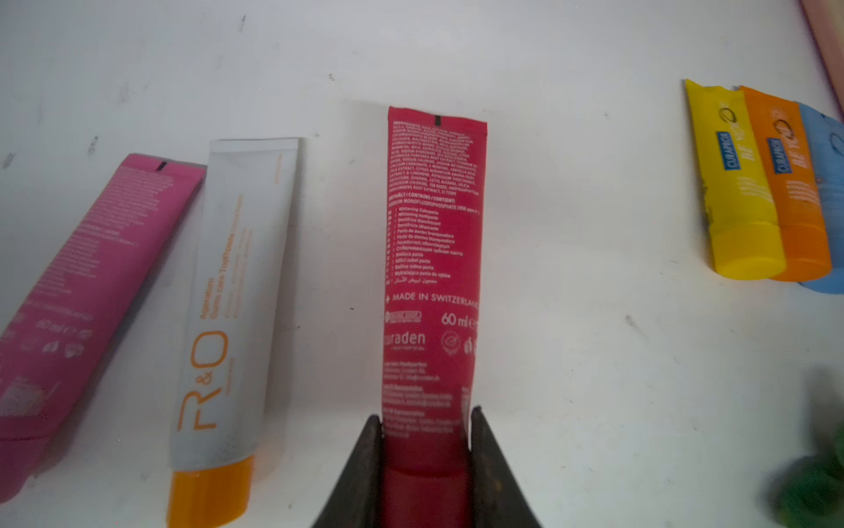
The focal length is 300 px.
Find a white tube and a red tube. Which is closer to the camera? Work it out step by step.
White tube: pixel (238, 292), depth ~ 13.8 cm
Red tube: pixel (434, 256), depth ~ 9.5 cm
Comparison: 9.5 < 13.8
Closer to the camera: red tube
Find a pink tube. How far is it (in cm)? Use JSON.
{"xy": [87, 292], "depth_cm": 13.4}
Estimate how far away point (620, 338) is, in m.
0.176
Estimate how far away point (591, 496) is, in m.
0.152
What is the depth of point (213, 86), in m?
0.186
